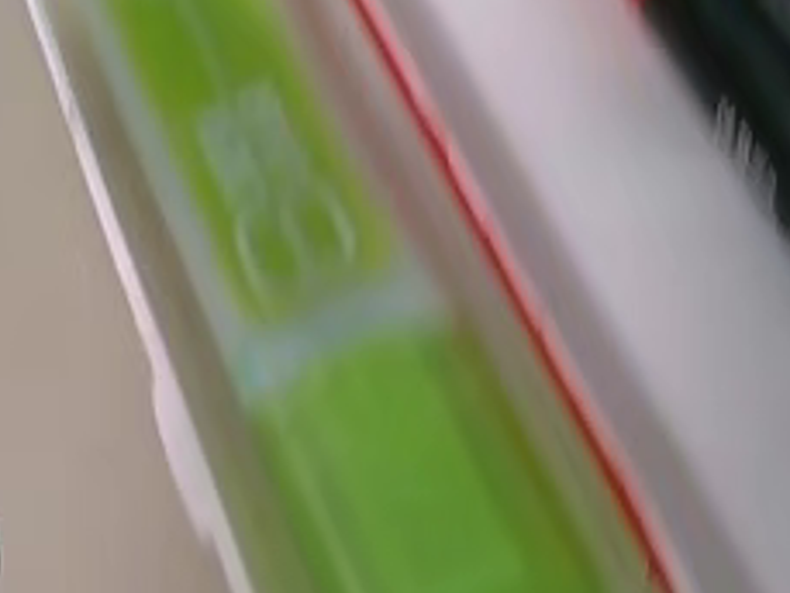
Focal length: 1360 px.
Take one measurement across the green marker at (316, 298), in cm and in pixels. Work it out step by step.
Physical span ≈ 2.4 cm
Edge pixels: (219, 343), (413, 254)
Span in pixels = sqrt((413 - 219)^2 + (343 - 254)^2) = 213 px
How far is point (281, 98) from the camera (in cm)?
16.6
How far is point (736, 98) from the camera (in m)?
0.154
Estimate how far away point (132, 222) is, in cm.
16.6
